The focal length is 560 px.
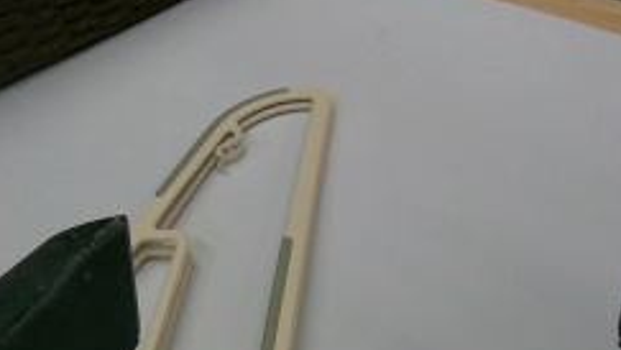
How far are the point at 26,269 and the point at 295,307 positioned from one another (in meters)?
0.18

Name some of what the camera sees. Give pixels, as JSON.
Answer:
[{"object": "hanger", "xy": [282, 282]}]

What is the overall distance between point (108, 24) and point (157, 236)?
24.1 cm

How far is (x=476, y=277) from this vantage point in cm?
25.6

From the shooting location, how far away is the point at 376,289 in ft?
0.84

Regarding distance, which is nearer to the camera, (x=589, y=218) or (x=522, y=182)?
(x=589, y=218)

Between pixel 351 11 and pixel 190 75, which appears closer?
pixel 190 75

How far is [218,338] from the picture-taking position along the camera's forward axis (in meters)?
0.24

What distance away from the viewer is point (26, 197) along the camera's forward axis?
0.33m

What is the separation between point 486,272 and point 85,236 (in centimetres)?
21.1

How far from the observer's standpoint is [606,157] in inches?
12.09

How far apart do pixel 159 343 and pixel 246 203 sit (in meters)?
0.09

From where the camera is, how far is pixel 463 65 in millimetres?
387

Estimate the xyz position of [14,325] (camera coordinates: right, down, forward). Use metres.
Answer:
(-0.034, 0.017, 0.064)

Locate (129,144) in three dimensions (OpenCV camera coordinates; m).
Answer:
(-0.114, -0.019, 0.355)

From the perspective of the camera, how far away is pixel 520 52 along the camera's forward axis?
1.290 ft

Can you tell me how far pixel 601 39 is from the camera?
0.39 meters

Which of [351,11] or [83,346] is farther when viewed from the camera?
[351,11]
